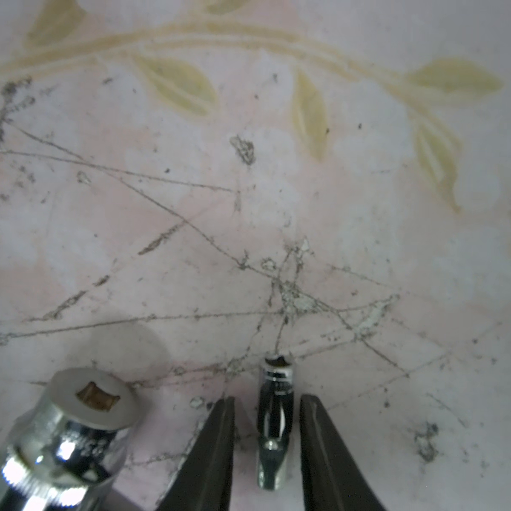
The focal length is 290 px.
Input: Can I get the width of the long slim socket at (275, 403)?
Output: 1.1 cm.
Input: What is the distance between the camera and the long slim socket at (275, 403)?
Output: 9.1 cm.
